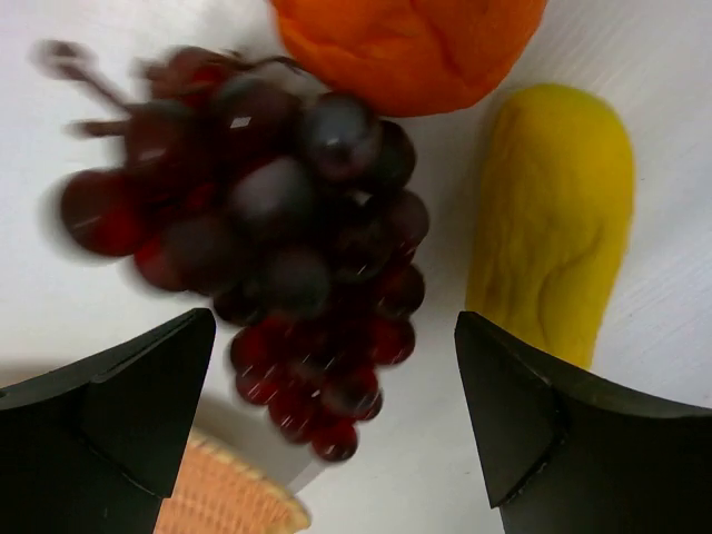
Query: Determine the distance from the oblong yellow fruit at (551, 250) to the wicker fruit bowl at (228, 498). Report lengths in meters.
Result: 0.192 m
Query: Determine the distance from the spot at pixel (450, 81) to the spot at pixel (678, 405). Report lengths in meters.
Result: 0.079 m
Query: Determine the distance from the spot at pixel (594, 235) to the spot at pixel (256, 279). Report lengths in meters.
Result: 0.097 m
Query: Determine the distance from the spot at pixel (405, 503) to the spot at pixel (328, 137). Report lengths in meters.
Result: 0.276 m
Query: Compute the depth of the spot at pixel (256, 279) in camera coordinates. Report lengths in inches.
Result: 4.3 in
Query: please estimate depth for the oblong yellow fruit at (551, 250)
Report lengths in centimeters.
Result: 13.2 cm
